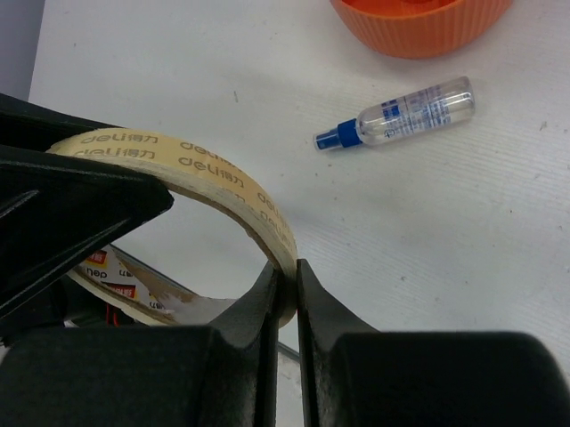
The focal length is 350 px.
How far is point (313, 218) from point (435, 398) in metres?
0.310

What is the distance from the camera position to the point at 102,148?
0.343ft

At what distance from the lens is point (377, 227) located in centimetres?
31.5

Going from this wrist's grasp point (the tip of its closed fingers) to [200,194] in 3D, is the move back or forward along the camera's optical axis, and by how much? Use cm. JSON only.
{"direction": "back", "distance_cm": 4.2}

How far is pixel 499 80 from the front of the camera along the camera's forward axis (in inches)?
10.69

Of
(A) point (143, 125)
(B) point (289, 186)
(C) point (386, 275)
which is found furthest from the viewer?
(A) point (143, 125)

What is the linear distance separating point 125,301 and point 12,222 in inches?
2.55

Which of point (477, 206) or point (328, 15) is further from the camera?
point (328, 15)

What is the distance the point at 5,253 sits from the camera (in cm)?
10.3

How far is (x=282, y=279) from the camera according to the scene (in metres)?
0.130

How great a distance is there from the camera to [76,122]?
117 mm

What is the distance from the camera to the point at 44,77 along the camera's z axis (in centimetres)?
49.8

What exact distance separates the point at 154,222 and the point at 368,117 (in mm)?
280

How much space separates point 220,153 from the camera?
37.9 cm

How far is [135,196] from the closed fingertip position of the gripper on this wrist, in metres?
0.070

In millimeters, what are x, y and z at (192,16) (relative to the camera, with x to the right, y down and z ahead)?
(-111, -227, 388)

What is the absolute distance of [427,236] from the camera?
0.977 ft

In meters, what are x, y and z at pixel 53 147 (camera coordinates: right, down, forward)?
(-0.078, -0.024, 0.114)

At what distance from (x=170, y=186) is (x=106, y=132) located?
30 mm

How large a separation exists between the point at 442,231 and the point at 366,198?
0.070 metres

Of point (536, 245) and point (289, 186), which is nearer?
point (536, 245)

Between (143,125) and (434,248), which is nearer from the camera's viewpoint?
(434,248)

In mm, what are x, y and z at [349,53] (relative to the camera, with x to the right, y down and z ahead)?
(52, -151, 318)

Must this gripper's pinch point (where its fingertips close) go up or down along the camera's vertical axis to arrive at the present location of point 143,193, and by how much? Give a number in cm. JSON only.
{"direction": "up", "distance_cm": 2.5}

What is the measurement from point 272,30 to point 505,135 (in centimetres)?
23.6

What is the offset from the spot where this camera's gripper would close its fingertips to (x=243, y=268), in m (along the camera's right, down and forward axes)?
(-0.050, 0.034, 0.224)

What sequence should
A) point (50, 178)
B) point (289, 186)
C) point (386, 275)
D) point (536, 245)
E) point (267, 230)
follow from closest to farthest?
1. point (50, 178)
2. point (267, 230)
3. point (536, 245)
4. point (386, 275)
5. point (289, 186)
